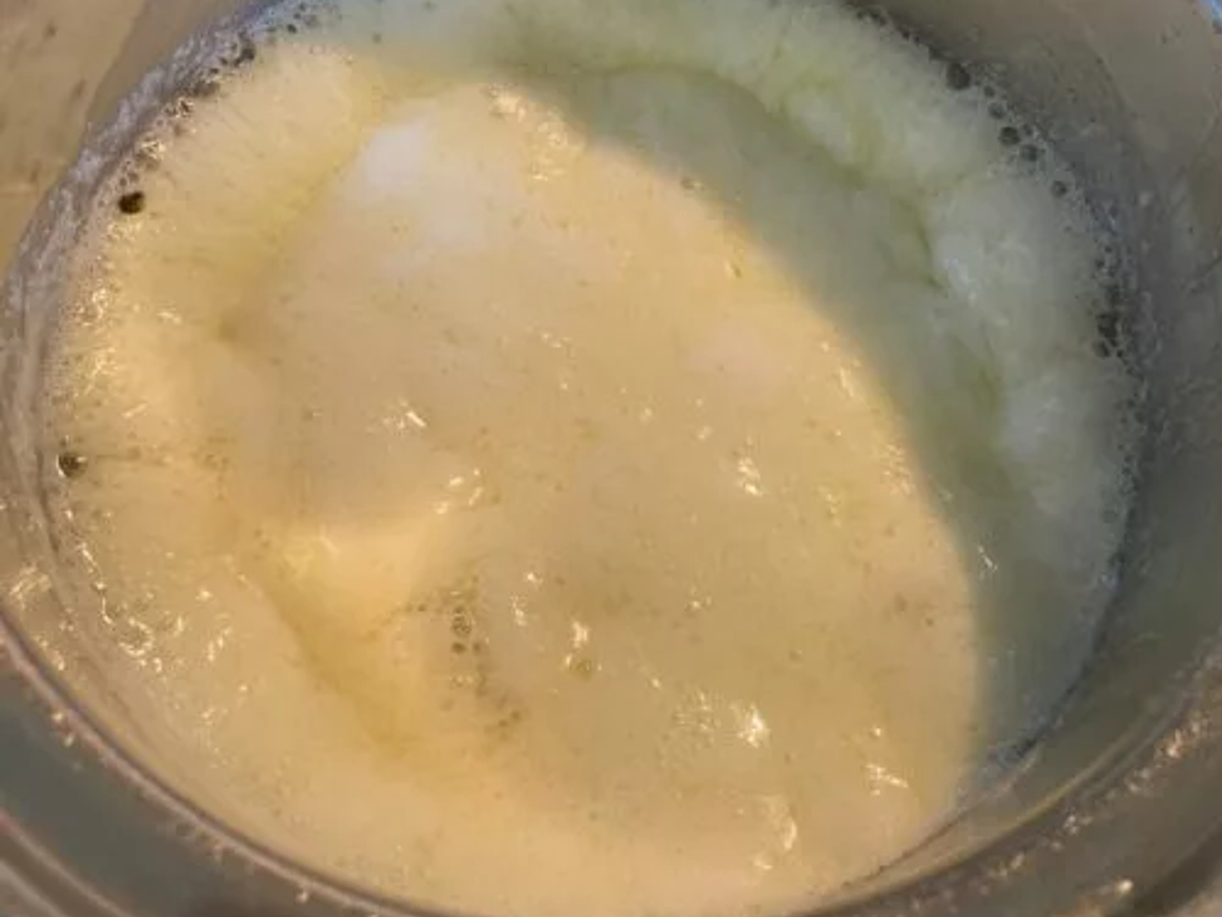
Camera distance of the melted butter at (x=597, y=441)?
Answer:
0.389 m
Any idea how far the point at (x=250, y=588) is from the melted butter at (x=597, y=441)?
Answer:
0.053 m
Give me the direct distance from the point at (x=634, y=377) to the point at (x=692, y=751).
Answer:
0.058 m
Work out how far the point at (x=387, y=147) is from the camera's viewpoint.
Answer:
0.408 m
